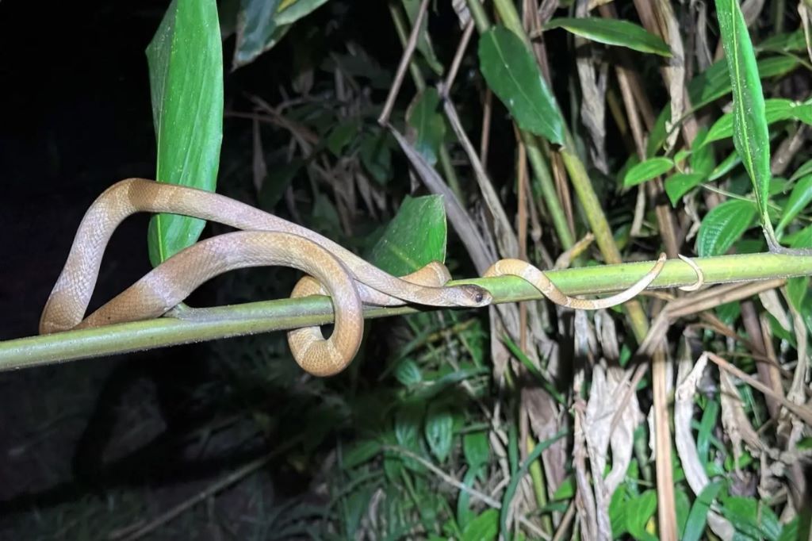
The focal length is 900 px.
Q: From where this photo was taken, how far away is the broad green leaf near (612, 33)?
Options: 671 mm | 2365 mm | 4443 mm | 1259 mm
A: 671 mm
